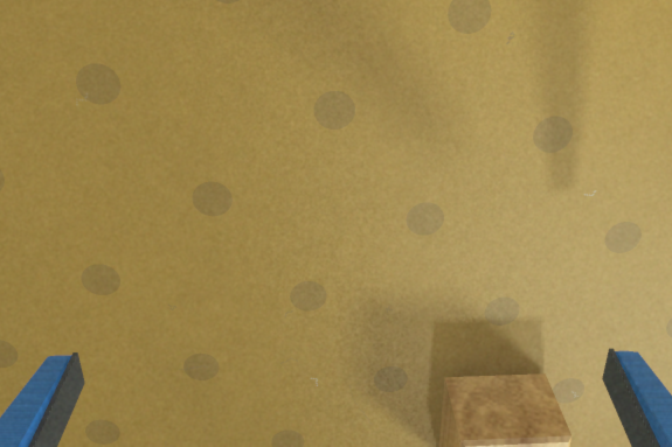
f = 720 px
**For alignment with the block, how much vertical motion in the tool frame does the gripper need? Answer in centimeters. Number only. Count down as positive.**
+2.4

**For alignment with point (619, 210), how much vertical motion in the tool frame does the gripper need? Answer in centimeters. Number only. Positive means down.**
-1.2

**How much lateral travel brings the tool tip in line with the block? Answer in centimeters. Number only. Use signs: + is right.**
+2.9

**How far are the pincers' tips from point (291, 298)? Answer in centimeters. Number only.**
2.5

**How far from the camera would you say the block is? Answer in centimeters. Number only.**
13.5

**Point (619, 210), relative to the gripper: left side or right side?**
right

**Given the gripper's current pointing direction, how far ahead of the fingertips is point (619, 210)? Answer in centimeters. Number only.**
2.5

